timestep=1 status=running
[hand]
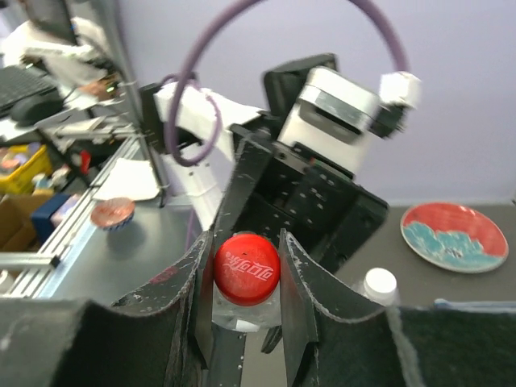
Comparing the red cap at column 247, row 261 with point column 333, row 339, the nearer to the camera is point column 333, row 339.
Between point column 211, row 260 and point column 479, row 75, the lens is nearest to point column 211, row 260.
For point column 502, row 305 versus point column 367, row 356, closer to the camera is point column 367, row 356.
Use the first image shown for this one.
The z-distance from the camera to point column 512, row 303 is 61.1 cm.
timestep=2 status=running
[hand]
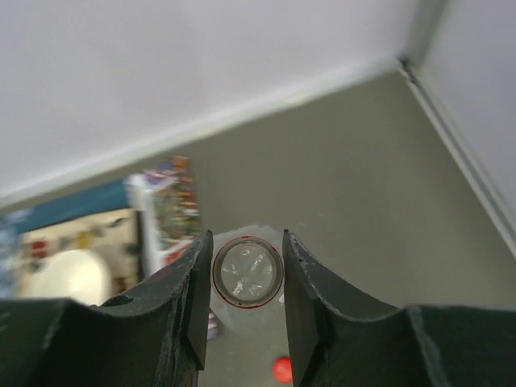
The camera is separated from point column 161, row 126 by 57.2 cm.
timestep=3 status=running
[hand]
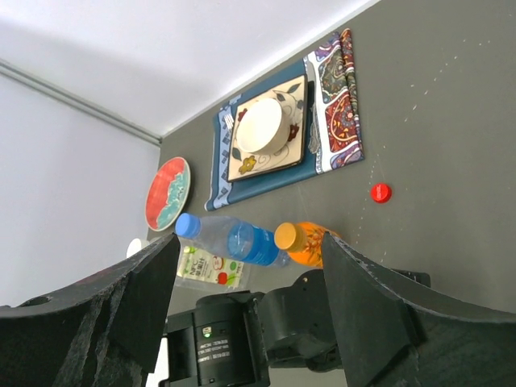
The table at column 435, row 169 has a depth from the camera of 44.4 cm.
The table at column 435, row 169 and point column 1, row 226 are 92.9 cm apart.
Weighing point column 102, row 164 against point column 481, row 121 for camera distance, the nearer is point column 481, row 121.
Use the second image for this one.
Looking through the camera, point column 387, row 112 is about 52.8 cm away.
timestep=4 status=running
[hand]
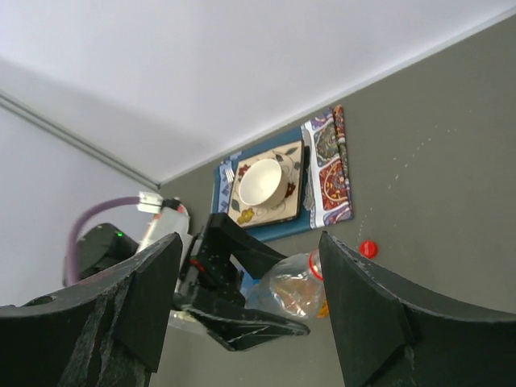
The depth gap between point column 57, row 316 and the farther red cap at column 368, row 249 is 48.4 cm.
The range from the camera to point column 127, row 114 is 90.9 cm.
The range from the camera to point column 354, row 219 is 59.8 cm.
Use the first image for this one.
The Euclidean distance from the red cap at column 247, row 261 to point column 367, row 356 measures 7.6 cm.
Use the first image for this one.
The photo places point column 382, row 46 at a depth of 66.5 cm.
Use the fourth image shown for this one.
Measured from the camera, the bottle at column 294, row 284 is 28.3 cm away.
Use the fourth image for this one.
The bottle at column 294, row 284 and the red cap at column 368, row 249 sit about 30.2 cm from each other.
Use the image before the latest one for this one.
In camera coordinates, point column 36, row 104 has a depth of 87.4 cm.
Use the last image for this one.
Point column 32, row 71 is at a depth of 80.4 cm.
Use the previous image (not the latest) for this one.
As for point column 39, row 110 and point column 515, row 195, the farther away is point column 39, row 110.
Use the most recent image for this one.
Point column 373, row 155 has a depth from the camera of 63.6 cm.
